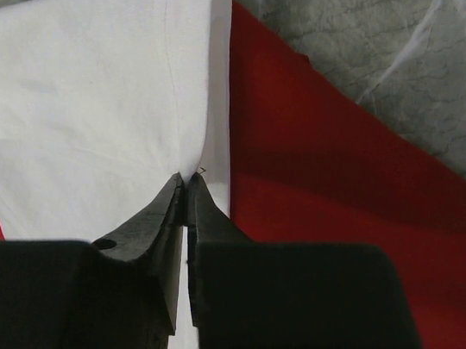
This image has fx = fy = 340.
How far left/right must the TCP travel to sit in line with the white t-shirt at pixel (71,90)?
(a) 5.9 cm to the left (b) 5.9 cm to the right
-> (a) 5.9 cm to the left
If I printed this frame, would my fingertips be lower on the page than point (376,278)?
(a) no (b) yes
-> (a) no
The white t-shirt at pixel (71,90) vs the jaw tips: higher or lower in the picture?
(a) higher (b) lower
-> (a) higher
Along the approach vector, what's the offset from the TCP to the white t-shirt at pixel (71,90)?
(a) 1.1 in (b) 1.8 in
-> (b) 1.8 in
